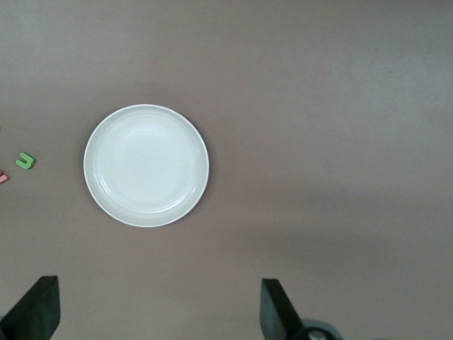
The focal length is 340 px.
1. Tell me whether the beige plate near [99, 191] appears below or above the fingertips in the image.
above
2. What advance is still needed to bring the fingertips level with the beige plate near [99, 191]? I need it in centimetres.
40.0 centimeters
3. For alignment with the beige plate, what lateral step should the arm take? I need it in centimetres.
left by 12.7 centimeters
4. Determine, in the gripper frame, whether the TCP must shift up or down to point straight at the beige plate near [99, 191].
down
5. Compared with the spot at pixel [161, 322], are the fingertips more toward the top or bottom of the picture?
top
